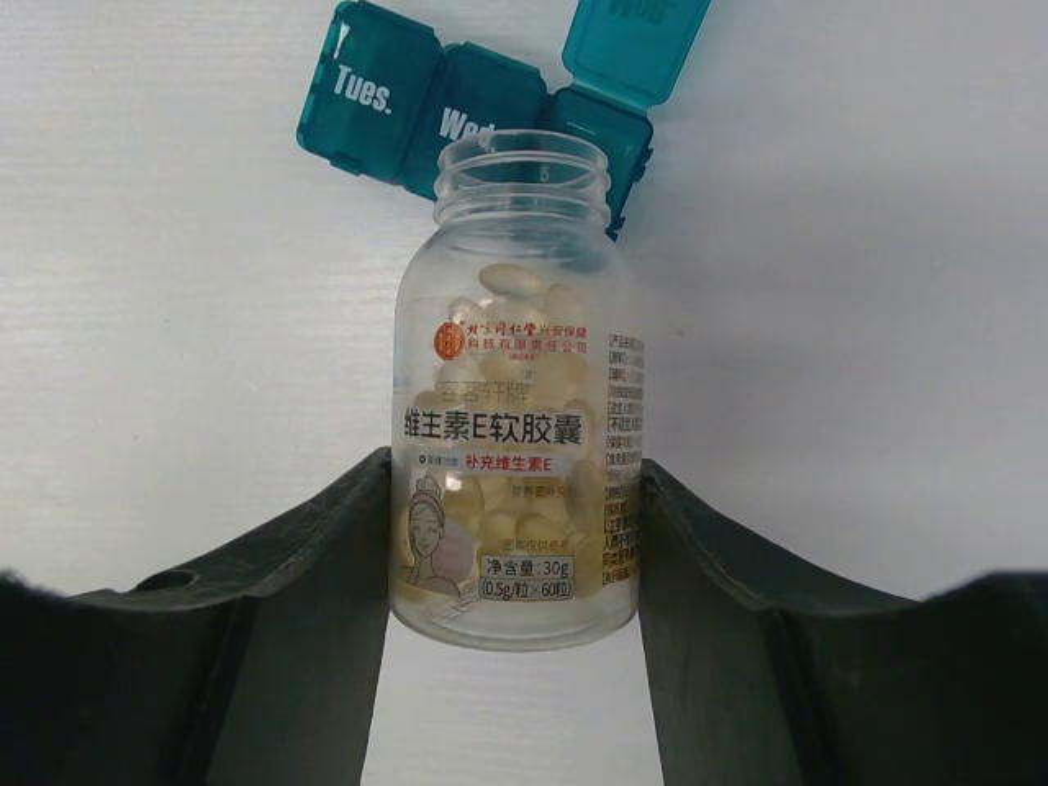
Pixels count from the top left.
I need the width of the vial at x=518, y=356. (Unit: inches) 1.8 in
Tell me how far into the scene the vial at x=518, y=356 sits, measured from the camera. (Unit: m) 0.107 m
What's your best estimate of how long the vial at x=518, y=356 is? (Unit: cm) 9.1 cm
